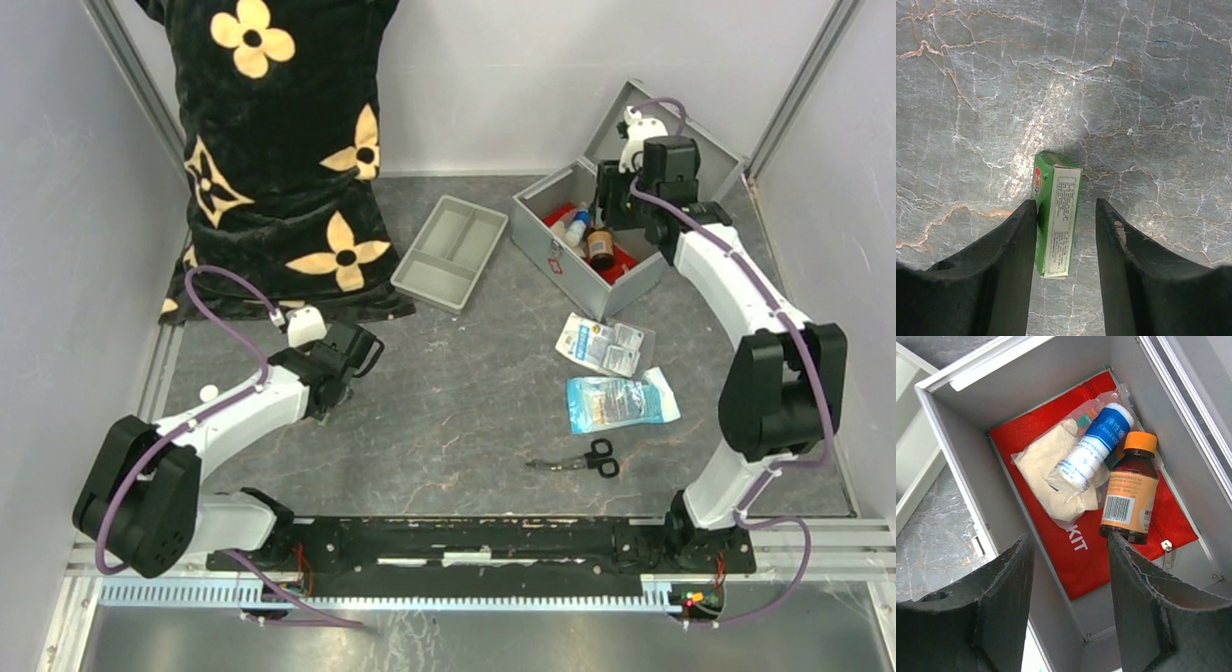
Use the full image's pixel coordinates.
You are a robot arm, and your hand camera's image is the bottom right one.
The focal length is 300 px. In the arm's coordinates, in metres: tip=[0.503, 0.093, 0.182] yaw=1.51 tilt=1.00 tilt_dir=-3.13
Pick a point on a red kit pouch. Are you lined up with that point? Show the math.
Red kit pouch: at (1086, 553)
Going straight down, the gripper lands at: (1088, 538)
Offset right in the picture: about -0.002 m
Offset up in the picture: about -0.015 m
Picture right, in the arm's axes = (cos(yaw), sin(yaw)) = (cos(1.51), sin(1.51)) = (0.061, 0.998)
Picture up, in the arm's axes = (-sin(yaw), cos(yaw)) = (-0.998, 0.061)
Move = offset right * picture right + offset up * picture up = -0.002 * (0.061, 0.998) + (-0.015) * (-0.998, 0.061) = (0.015, -0.003) m
New position = tip + move = (0.503, 0.093) + (0.015, -0.003) = (0.518, 0.090) m
Length of the move = sqrt(0.015^2 + (-0.003)^2) = 0.015 m
Lined up (within 0.02 m)? 0.015 < 0.02, so yes
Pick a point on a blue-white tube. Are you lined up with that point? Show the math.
Blue-white tube: at (1095, 441)
Going straight down, the gripper lands at: (1088, 538)
Offset right in the picture: about 0.008 m
Offset up in the picture: about 0.084 m
Picture right, in the arm's axes = (cos(yaw), sin(yaw)) = (cos(1.51), sin(1.51)) = (0.061, 0.998)
Picture up, in the arm's axes = (-sin(yaw), cos(yaw)) = (-0.998, 0.061)
Move = offset right * picture right + offset up * picture up = 0.008 * (0.061, 0.998) + 0.084 * (-0.998, 0.061) = (-0.083, 0.013) m
New position = tip + move = (0.503, 0.093) + (-0.083, 0.013) = (0.420, 0.106) m
Length of the move = sqrt((-0.083)^2 + 0.013^2) = 0.084 m
Lined up (within 0.02 m)? 0.084 >= 0.02, so no
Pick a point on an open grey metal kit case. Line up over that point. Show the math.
Open grey metal kit case: at (988, 483)
Going straight down, the gripper lands at: (1088, 538)
Offset right in the picture: about -0.080 m
Offset up in the picture: about 0.045 m
Picture right, in the arm's axes = (cos(yaw), sin(yaw)) = (cos(1.51), sin(1.51)) = (0.061, 0.998)
Picture up, in the arm's axes = (-sin(yaw), cos(yaw)) = (-0.998, 0.061)
Move = offset right * picture right + offset up * picture up = -0.080 * (0.061, 0.998) + 0.045 * (-0.998, 0.061) = (-0.050, -0.077) m
New position = tip + move = (0.503, 0.093) + (-0.050, -0.077) = (0.453, 0.016) m
Length of the move = sqrt((-0.050)^2 + (-0.077)^2) = 0.092 m
Lined up before the move (within 0.02 m)? 0.092 >= 0.02, so no
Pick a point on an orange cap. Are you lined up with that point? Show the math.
Orange cap: at (1141, 441)
Going straight down, the gripper lands at: (1088, 538)
Offset right in the picture: about 0.049 m
Offset up in the picture: about 0.084 m
Picture right, in the arm's axes = (cos(yaw), sin(yaw)) = (cos(1.51), sin(1.51)) = (0.061, 0.998)
Picture up, in the arm's axes = (-sin(yaw), cos(yaw)) = (-0.998, 0.061)
Move = offset right * picture right + offset up * picture up = 0.049 * (0.061, 0.998) + 0.084 * (-0.998, 0.061) = (-0.081, 0.054) m
New position = tip + move = (0.503, 0.093) + (-0.081, 0.054) = (0.422, 0.147) m
Length of the move = sqrt((-0.081)^2 + 0.054^2) = 0.097 m
Lined up (within 0.02 m)? 0.097 >= 0.02, so no
